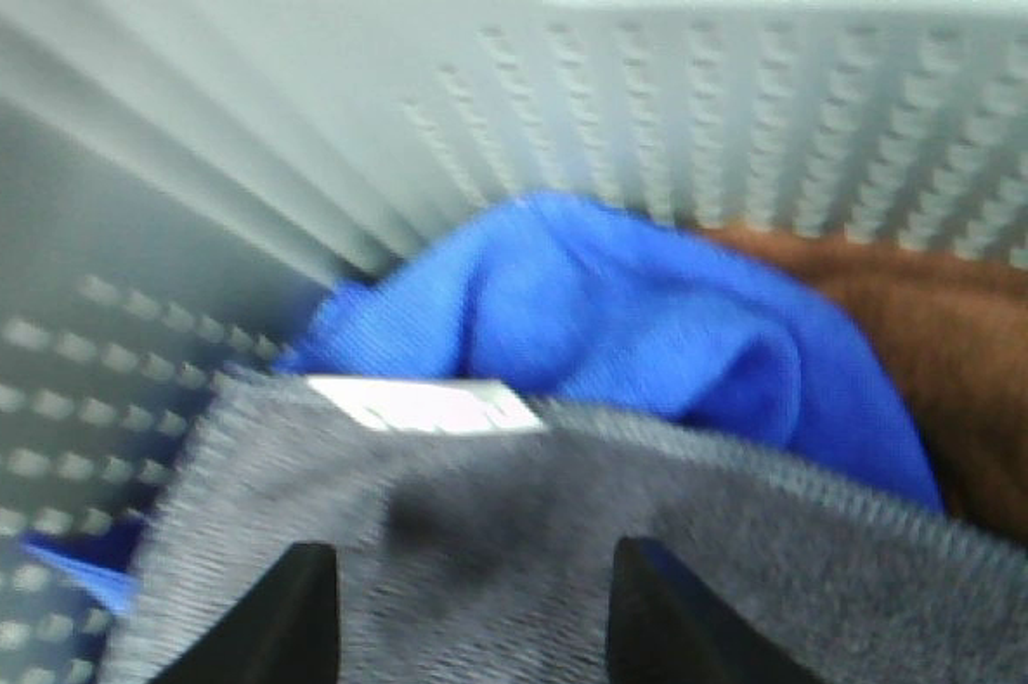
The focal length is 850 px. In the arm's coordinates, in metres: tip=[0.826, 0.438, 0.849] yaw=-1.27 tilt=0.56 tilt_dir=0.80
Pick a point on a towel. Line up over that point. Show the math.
Towel: at (491, 606)
Going straight down, the gripper lands at: (512, 581)
Gap right in the picture: about -0.004 m
Gap up in the picture: about -0.005 m
Picture right, in the arm's axes = (cos(yaw), sin(yaw)) = (cos(-1.27), sin(-1.27)) = (0.296, -0.955)
Picture up, in the arm's axes = (-sin(yaw), cos(yaw)) = (0.955, 0.296)
Move = gap right * picture right + gap up * picture up = -0.004 * (0.296, -0.955) + (-0.005) * (0.955, 0.296) = (-0.006, 0.002) m
New position = tip + move = (0.826, 0.438) + (-0.006, 0.002) = (0.820, 0.440) m
Distance to move = sqrt((-0.006)^2 + 0.002^2) = 0.006 m
Already lined up (within 0.02 m)? 0.006 < 0.02, so yes
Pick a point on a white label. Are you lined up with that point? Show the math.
White label: at (423, 406)
Going straight down, the gripper lands at: (512, 581)
Gap right in the picture: about -0.015 m
Gap up in the picture: about 0.030 m
Picture right, in the arm's axes = (cos(yaw), sin(yaw)) = (cos(-1.27), sin(-1.27)) = (0.296, -0.955)
Picture up, in the arm's axes = (-sin(yaw), cos(yaw)) = (0.955, 0.296)
Move = gap right * picture right + gap up * picture up = -0.015 * (0.296, -0.955) + 0.030 * (0.955, 0.296) = (0.024, 0.023) m
New position = tip + move = (0.826, 0.438) + (0.024, 0.023) = (0.850, 0.461) m
Distance to move = sqrt(0.024^2 + 0.023^2) = 0.033 m
Lined up (within 0.02 m)? 0.033 >= 0.02, so no
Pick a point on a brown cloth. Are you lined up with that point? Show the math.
Brown cloth: at (923, 329)
Going straight down, the gripper lands at: (512, 581)
Gap right in the picture: about 0.074 m
Gap up in the picture: about 0.048 m
Picture right, in the arm's axes = (cos(yaw), sin(yaw)) = (cos(-1.27), sin(-1.27)) = (0.296, -0.955)
Picture up, in the arm's axes = (-sin(yaw), cos(yaw)) = (0.955, 0.296)
Move = gap right * picture right + gap up * picture up = 0.074 * (0.296, -0.955) + 0.048 * (0.955, 0.296) = (0.068, -0.056) m
New position = tip + move = (0.826, 0.438) + (0.068, -0.056) = (0.894, 0.382) m
Distance to move = sqrt(0.068^2 + (-0.056)^2) = 0.088 m
Lined up (within 0.02 m)? 0.088 >= 0.02, so no
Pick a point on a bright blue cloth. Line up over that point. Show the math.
Bright blue cloth: at (645, 329)
Going straight down, the gripper lands at: (512, 581)
Gap right in the picture: about 0.022 m
Gap up in the picture: about 0.045 m
Picture right, in the arm's axes = (cos(yaw), sin(yaw)) = (cos(-1.27), sin(-1.27)) = (0.296, -0.955)
Picture up, in the arm's axes = (-sin(yaw), cos(yaw)) = (0.955, 0.296)
Move = gap right * picture right + gap up * picture up = 0.022 * (0.296, -0.955) + 0.045 * (0.955, 0.296) = (0.049, -0.008) m
New position = tip + move = (0.826, 0.438) + (0.049, -0.008) = (0.875, 0.430) m
Distance to move = sqrt(0.049^2 + (-0.008)^2) = 0.050 m
Already lined up (within 0.02 m)? 0.050 >= 0.02, so no
